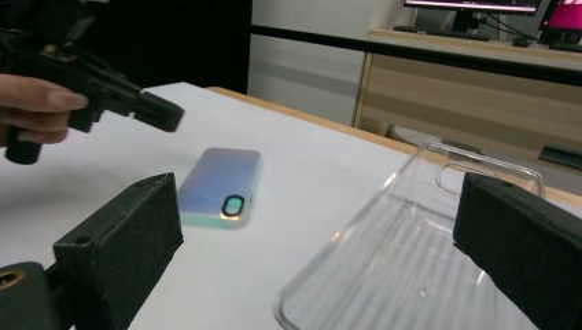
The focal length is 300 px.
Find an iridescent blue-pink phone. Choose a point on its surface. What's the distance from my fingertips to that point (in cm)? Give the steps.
Where the fingertips would meet: pixel (313, 182), depth ≈ 11.2 cm
Iridescent blue-pink phone: pixel (220, 182), depth ≈ 32.4 cm
Ahead = object depth - fingertip depth = 32.4 - 11.2 = 21.2 cm
Right of the fingertips ≈ -8.5 cm
Down from the fingertips ≈ 1.2 cm
Distance = sqrt(ahead^2 + right^2 + down^2) = sqrt(21.2^2 + (-8.5)^2 + 1.2^2) = 22.9 cm
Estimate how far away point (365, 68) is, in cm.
149.4
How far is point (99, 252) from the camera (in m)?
0.057
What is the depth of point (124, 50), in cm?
132.2
